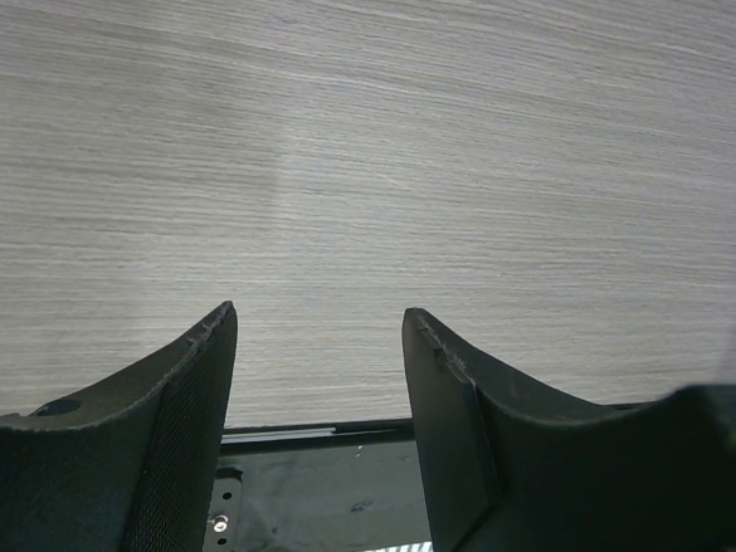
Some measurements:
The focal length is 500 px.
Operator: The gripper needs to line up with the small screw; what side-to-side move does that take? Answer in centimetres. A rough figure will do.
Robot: left 7
